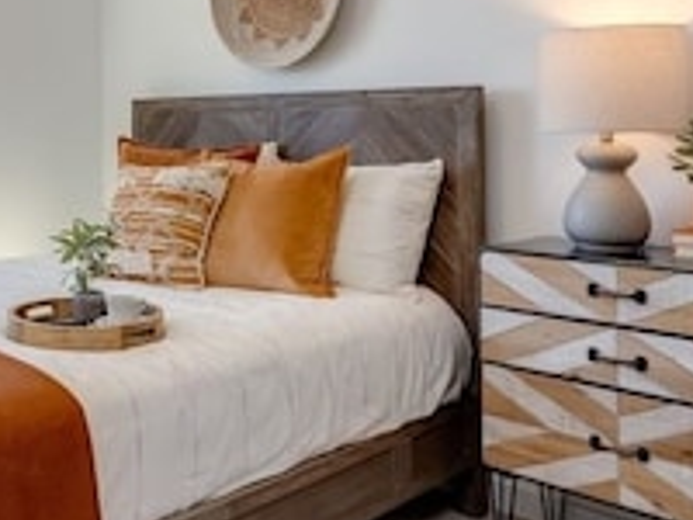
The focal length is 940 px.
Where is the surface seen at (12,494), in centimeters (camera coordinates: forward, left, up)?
(166, 60, -42)

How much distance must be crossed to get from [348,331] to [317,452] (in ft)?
1.07

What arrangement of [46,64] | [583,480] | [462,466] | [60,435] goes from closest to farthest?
[60,435]
[583,480]
[462,466]
[46,64]

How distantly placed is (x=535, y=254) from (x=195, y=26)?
1.82 meters

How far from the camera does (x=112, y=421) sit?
6.17 feet

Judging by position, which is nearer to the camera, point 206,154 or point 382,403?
point 382,403

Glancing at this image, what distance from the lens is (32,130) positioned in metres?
3.87

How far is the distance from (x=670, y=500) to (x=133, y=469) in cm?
126

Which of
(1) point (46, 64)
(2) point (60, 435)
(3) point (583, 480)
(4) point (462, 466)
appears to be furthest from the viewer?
(1) point (46, 64)

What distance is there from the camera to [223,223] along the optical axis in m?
2.95

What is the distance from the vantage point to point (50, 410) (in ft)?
5.78

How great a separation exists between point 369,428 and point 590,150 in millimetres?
919

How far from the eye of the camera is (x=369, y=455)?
2.65 m

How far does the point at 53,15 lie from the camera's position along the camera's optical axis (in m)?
3.90

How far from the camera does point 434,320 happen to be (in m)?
2.92

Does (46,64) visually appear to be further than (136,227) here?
Yes

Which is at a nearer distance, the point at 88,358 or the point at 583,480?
the point at 88,358

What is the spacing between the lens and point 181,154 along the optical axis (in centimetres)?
335

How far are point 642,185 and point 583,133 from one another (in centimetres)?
22

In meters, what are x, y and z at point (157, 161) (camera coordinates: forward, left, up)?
(3.30, 0.68, 0.35)

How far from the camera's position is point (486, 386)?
9.03ft

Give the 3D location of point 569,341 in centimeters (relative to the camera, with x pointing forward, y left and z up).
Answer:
(259, -51, -18)

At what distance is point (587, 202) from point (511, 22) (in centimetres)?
69
